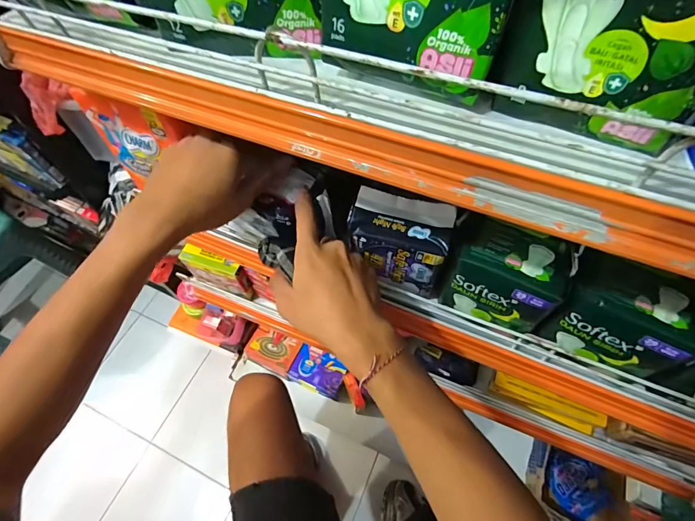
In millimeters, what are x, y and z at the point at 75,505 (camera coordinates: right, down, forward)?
(-699, 630, 933)

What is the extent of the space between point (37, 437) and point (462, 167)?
0.385m

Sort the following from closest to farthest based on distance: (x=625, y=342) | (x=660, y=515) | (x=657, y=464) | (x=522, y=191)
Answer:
(x=522, y=191) < (x=625, y=342) < (x=657, y=464) < (x=660, y=515)

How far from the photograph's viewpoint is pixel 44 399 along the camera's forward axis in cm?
28.6

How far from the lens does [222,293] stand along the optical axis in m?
0.667

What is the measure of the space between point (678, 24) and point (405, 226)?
22.0cm

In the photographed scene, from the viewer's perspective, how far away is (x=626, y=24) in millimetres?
170

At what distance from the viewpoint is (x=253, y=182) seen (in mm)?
355

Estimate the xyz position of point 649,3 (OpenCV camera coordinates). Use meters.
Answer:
(0.134, -0.114, 0.161)

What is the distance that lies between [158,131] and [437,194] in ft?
1.032

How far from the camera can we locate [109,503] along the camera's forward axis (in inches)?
37.45

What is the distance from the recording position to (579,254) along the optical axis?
34.0 centimetres

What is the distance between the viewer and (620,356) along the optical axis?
33.2cm

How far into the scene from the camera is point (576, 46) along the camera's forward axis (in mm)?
186

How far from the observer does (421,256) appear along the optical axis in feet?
1.139

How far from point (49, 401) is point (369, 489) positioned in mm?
865

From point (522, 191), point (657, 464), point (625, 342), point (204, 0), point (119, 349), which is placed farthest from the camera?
point (119, 349)

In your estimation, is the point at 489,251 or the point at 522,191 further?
the point at 489,251

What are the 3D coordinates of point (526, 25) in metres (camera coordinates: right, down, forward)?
(0.097, -0.127, 0.196)

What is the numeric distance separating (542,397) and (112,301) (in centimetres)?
52.2

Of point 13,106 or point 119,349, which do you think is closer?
point 13,106

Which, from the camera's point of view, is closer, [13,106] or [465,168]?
[465,168]

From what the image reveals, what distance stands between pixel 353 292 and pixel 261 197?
0.477 feet
